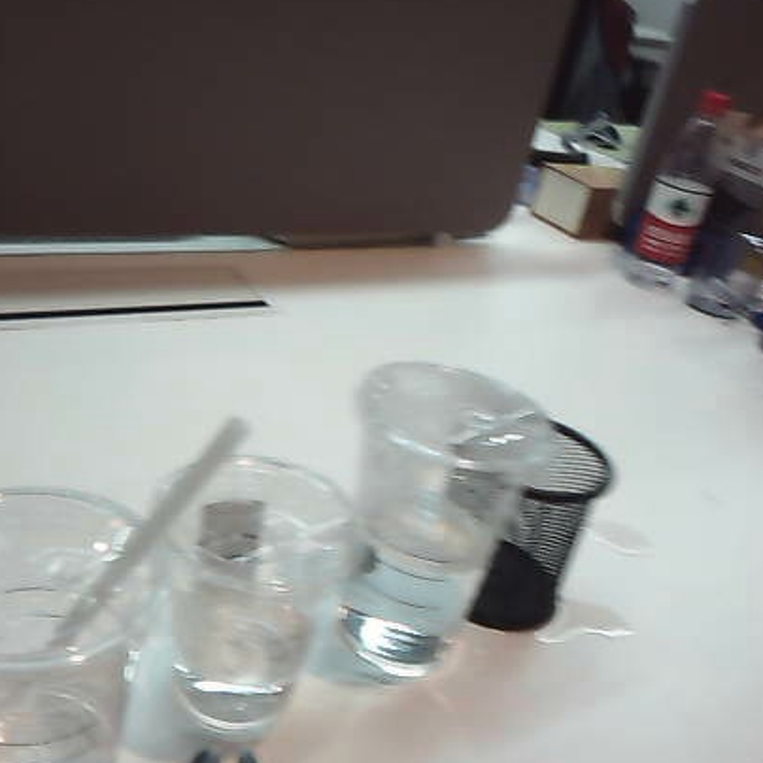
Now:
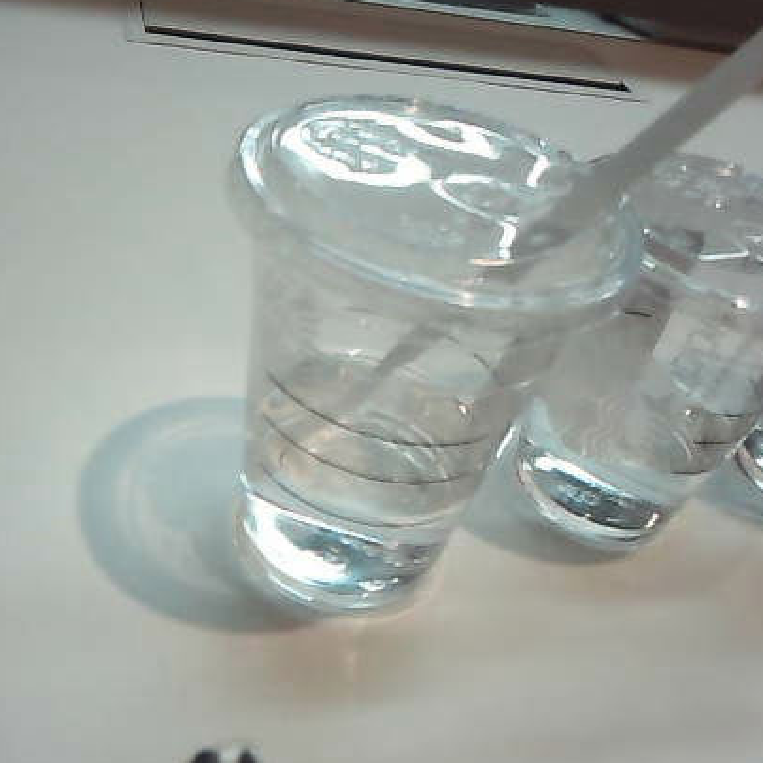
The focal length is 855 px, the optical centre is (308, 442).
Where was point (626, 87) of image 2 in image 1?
[262, 302]
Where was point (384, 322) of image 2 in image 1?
out of view
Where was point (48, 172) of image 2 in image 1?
out of view
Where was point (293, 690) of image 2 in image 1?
out of view
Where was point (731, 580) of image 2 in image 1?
[335, 739]
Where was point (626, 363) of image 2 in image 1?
[211, 621]
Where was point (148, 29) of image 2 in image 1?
out of view
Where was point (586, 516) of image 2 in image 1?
[224, 719]
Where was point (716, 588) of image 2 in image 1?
[324, 748]
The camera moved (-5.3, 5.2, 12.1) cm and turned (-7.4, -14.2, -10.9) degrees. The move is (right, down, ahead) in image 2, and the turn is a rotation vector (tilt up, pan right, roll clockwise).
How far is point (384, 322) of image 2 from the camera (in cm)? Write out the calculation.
Match in image 1: out of view, so can't triangulate
Depth by eye ≈ 18.0 cm
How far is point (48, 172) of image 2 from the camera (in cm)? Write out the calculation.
Match in image 1: out of view, so can't triangulate
Depth by eye ≈ 43.1 cm
